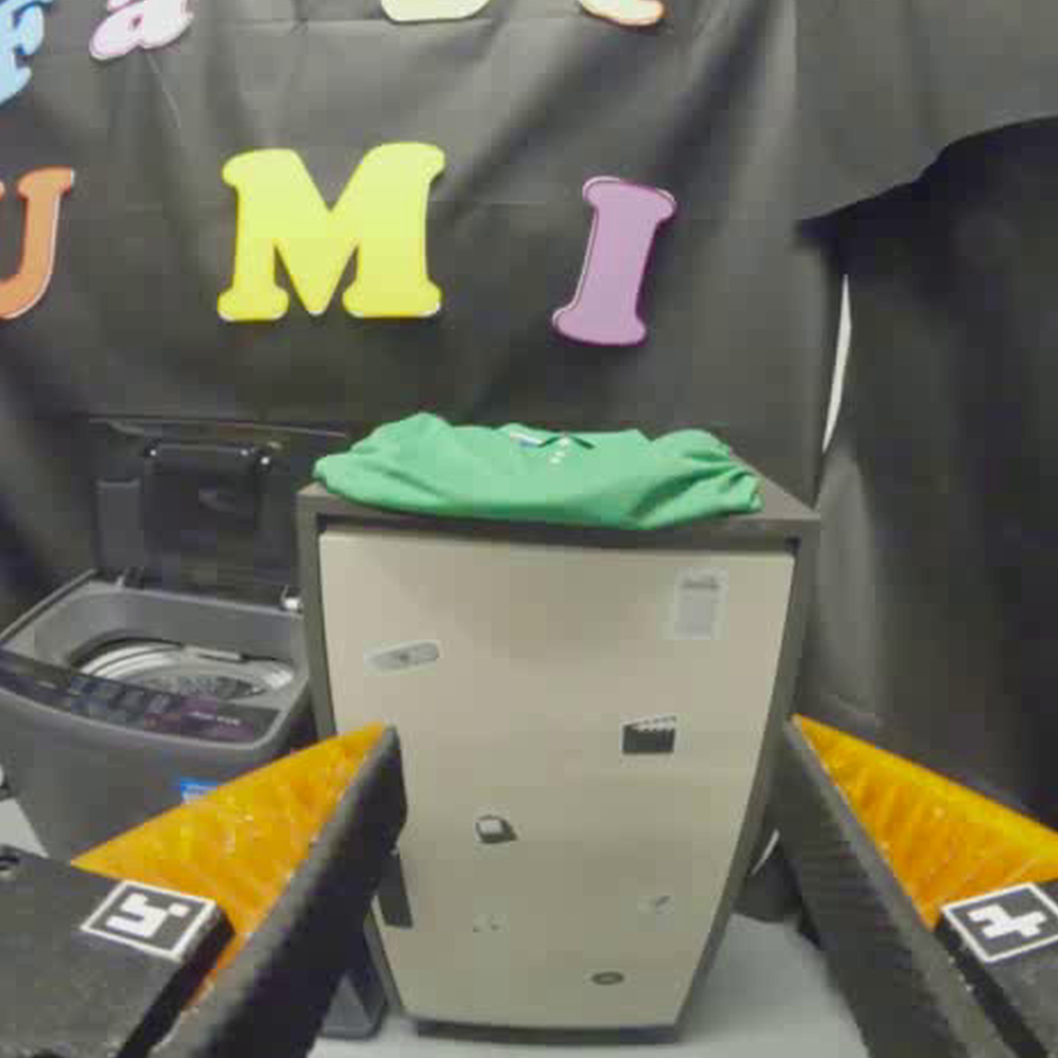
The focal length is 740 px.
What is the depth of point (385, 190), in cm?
103.5
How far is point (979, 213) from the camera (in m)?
0.73
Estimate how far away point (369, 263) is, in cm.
105.4
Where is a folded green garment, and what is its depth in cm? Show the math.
Pixel: (540, 471)
Edges: (317, 461), (768, 485)
Size in the image = sqrt((768 - 317)**2 + (485 - 461)**2) = 452 px
True size ~ 35.0 cm
Depth = focal length * true size / size in the image = 740 * 35.0 / 452 = 57.3 cm
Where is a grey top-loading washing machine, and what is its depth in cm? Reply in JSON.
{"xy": [142, 709], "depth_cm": 56.1}
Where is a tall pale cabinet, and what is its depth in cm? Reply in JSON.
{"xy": [549, 762], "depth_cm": 55.7}
